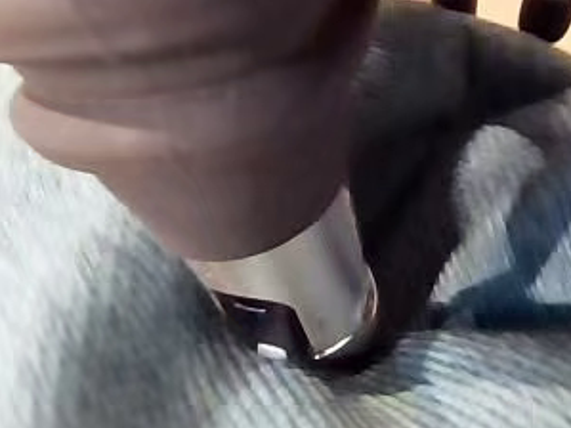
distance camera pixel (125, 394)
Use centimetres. 7.5
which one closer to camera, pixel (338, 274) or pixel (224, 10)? pixel (224, 10)
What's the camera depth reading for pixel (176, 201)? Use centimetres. 6.7
